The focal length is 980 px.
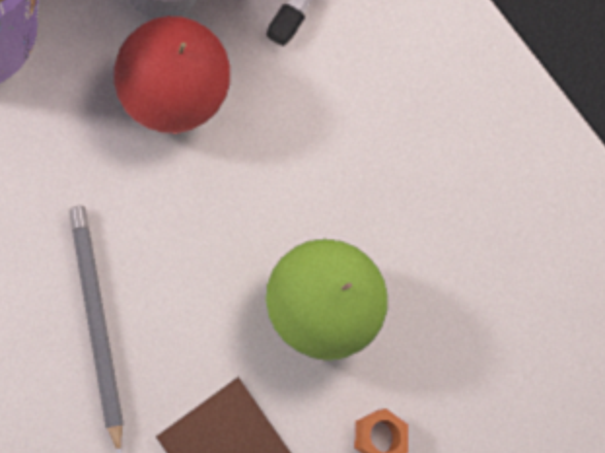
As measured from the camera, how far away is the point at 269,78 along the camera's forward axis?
1.994 feet

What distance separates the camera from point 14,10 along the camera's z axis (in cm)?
48.1

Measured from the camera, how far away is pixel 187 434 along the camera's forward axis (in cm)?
53.9

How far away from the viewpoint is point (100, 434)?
0.53 metres

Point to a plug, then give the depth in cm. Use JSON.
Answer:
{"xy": [288, 18], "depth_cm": 60.9}

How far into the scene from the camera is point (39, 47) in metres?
0.57

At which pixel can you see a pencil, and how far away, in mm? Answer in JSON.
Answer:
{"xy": [98, 325], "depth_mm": 533}
